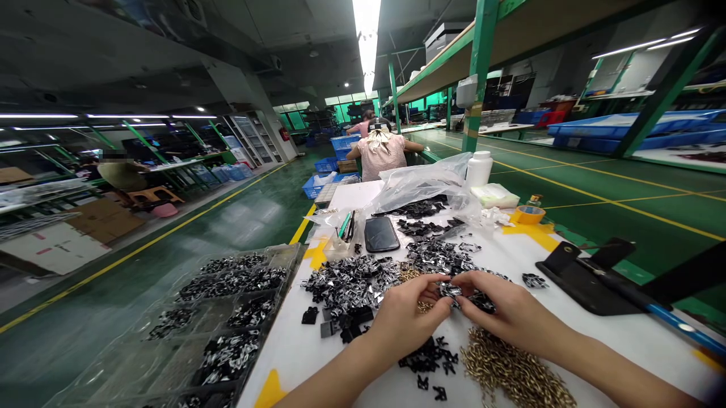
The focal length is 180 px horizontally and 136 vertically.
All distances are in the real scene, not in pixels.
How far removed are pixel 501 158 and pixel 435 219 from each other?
84.2 centimetres

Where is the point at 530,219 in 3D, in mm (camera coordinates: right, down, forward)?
(407, 53, 457)

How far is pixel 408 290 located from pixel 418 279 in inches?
0.91

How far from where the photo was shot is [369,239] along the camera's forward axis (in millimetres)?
558

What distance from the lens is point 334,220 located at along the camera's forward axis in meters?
0.63

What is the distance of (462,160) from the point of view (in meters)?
0.68

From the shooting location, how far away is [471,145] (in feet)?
2.34

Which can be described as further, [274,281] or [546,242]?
[274,281]

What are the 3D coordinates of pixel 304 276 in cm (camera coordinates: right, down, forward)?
(-14.0, 20.6, 38.5)

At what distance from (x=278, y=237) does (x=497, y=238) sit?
179.7cm

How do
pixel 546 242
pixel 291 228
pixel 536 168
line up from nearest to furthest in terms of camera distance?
pixel 546 242
pixel 536 168
pixel 291 228

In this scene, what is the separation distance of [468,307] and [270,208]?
8.941ft

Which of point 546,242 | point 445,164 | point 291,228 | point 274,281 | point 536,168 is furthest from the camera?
point 291,228

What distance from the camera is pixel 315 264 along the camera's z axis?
41.8 cm

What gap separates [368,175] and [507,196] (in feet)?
3.16

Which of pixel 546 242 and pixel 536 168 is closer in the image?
pixel 546 242

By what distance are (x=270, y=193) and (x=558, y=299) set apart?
336.7 cm

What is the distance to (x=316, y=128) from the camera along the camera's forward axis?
7205 mm

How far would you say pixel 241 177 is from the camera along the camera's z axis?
415.8 centimetres

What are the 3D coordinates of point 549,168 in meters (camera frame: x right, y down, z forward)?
(0.780, -0.204, 0.783)

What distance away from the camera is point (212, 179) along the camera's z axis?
4.18 m

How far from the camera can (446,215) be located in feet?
1.80

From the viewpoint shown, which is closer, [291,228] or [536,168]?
[536,168]
